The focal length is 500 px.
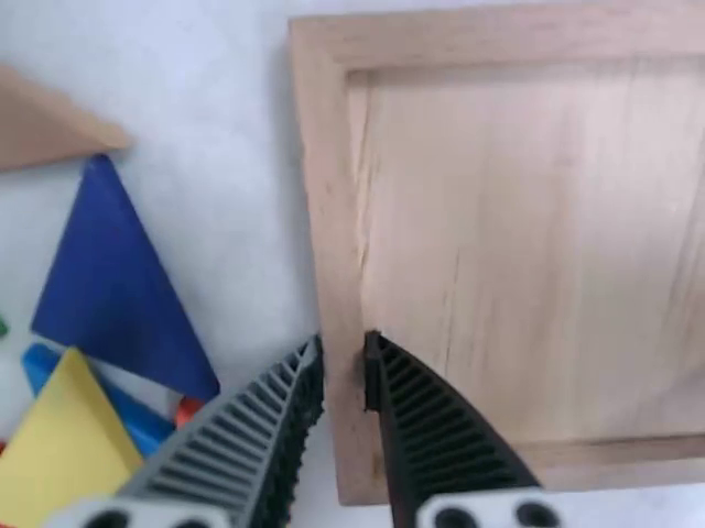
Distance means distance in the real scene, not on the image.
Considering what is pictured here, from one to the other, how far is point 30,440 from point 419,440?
0.344ft

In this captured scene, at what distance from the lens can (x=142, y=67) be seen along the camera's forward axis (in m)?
0.10

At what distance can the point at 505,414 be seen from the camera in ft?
0.43

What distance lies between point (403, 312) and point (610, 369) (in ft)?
0.18

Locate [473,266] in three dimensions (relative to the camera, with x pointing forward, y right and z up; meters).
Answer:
(0.115, 0.028, 0.000)

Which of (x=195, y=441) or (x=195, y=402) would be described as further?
(x=195, y=402)

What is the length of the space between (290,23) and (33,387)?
0.365ft

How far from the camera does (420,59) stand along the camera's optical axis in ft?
0.32

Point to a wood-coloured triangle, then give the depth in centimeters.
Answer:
(45, 128), 10.5 centimeters

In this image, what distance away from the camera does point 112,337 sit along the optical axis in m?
0.13

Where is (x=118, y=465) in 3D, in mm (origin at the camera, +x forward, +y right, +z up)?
(136, -64, -54)

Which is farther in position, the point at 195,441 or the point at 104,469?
the point at 104,469

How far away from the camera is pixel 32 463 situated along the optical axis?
0.432 ft

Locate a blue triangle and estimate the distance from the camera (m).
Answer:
(110, 296), 0.122 m

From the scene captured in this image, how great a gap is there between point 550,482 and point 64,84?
0.15 metres

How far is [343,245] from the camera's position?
106 millimetres

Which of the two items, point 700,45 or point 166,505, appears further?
point 700,45

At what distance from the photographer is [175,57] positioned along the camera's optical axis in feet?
0.34

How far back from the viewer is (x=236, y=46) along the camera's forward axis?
0.10m
